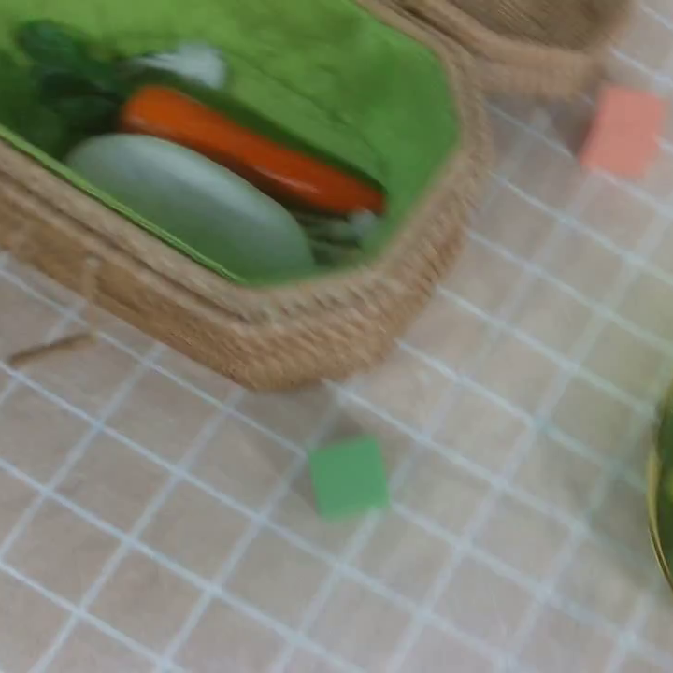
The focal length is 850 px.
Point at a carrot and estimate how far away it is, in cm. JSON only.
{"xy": [163, 113], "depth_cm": 42.9}
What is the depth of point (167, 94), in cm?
43.8
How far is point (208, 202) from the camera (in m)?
0.41
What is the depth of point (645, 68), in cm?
53.6
